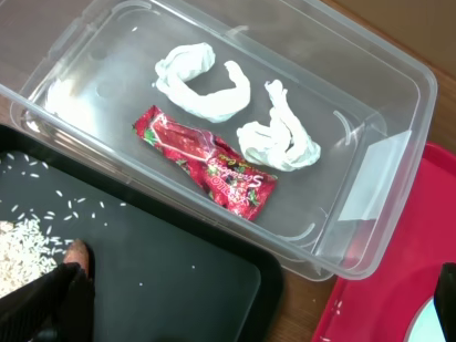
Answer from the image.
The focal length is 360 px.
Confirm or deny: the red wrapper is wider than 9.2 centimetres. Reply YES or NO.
NO
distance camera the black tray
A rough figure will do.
31 centimetres
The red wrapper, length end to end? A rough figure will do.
13 centimetres
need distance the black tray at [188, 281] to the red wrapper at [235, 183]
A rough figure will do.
9 centimetres
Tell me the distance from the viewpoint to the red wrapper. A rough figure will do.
32 centimetres
